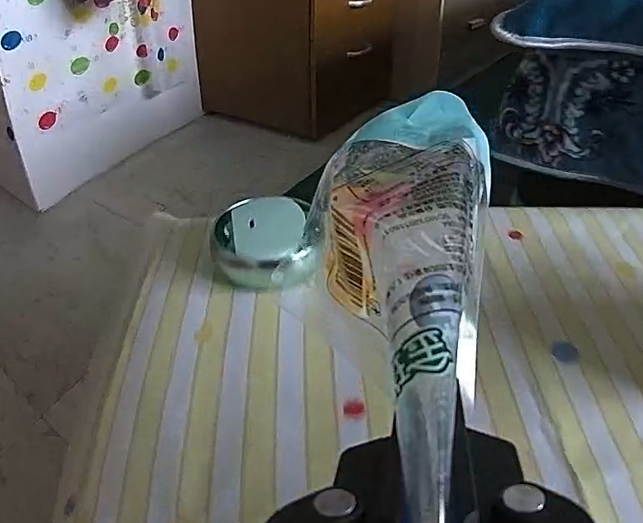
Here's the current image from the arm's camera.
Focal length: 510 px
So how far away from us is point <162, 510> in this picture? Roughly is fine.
Around 0.18 m.
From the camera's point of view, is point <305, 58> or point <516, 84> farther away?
Point <305, 58>.
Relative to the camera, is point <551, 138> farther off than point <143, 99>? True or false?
False.
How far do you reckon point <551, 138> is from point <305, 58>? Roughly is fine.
Around 0.86 m.
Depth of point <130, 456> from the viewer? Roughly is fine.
Around 0.20 m.
